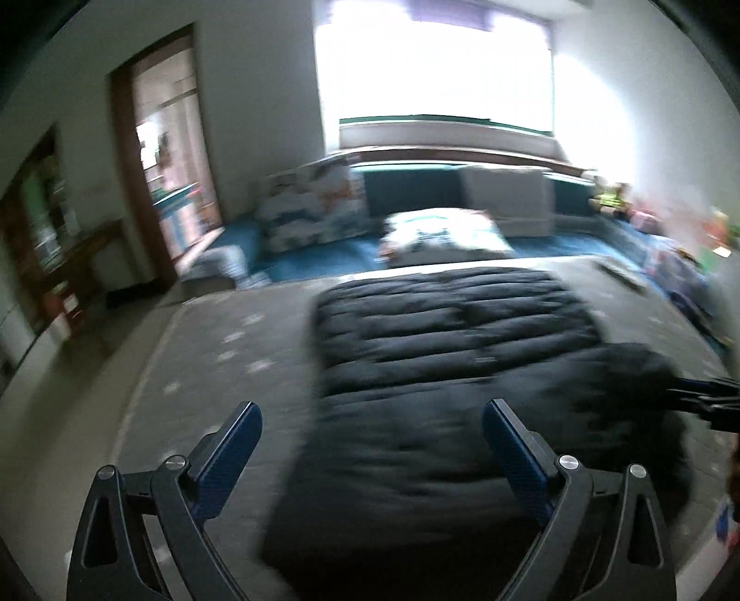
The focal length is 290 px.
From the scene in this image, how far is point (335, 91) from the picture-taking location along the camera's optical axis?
1720mm

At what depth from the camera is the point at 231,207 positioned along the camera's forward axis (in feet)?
5.197

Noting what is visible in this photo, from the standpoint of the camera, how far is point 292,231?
4.679 ft

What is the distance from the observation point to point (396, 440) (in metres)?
0.243

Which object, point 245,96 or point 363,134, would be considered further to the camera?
point 363,134

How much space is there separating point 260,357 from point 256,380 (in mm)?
45

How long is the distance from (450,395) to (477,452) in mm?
76

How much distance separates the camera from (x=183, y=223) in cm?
235.4

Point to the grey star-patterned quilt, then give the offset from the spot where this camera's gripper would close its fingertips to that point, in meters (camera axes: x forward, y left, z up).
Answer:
[223,351], offset (0.290, 0.238, -0.016)

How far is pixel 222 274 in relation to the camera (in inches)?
39.46

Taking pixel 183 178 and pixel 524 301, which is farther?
pixel 183 178

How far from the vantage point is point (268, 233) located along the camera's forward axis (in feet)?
4.649

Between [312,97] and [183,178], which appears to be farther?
[183,178]

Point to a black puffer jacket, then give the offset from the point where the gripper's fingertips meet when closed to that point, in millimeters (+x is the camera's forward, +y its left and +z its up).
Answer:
(454, 332), offset (243, -114, 19)

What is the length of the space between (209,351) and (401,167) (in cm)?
145.5

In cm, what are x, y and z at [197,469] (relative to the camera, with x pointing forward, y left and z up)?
(6.5, 5.1, -4.5)

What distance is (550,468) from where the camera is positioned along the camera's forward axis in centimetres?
6.3

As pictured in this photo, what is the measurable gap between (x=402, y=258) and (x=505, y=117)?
195.4 centimetres

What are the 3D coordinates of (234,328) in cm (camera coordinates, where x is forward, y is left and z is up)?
(46.3, 23.8, -1.5)
